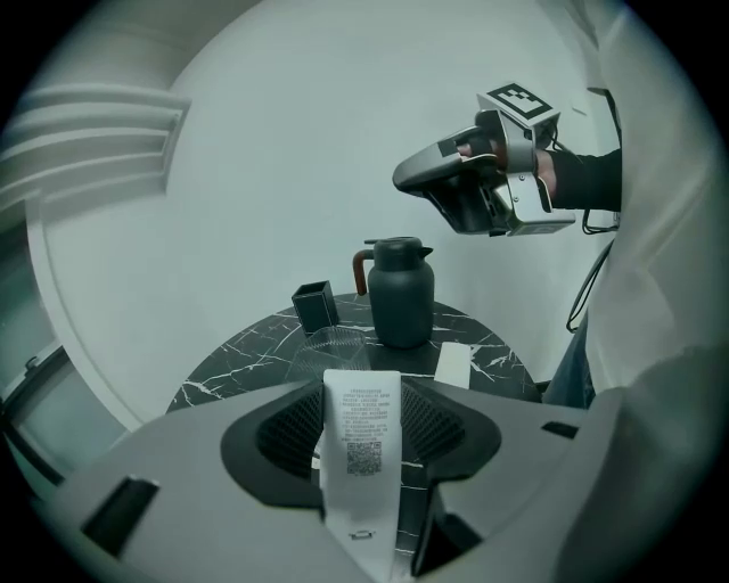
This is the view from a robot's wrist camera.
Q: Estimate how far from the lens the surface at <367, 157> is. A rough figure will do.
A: ~473 millimetres.
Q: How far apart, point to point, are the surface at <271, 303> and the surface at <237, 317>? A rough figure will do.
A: ~363 millimetres.
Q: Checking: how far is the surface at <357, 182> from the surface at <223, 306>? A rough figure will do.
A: ~1086 millimetres.
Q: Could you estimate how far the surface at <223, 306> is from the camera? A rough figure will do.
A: ~943 millimetres.
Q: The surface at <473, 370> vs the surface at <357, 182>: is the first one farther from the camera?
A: No.
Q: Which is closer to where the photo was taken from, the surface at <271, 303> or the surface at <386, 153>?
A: The surface at <386, 153>.
